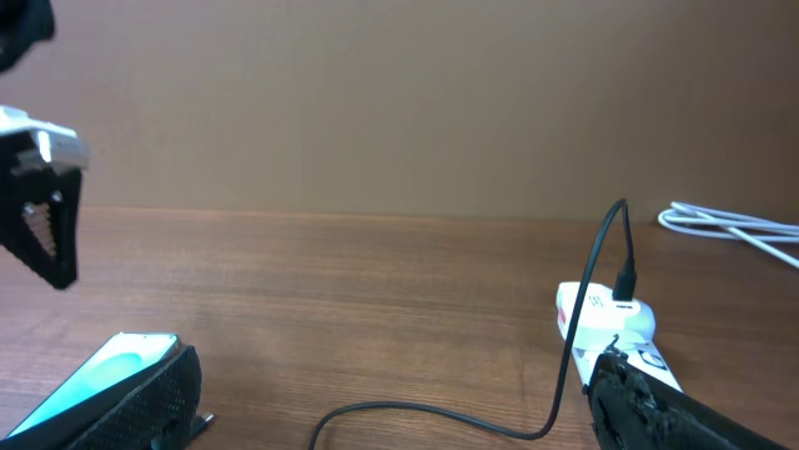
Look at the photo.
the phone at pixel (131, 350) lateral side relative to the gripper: Left.
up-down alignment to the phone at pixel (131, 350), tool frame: 0.186 m down.
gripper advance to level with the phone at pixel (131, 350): 0.211 m.
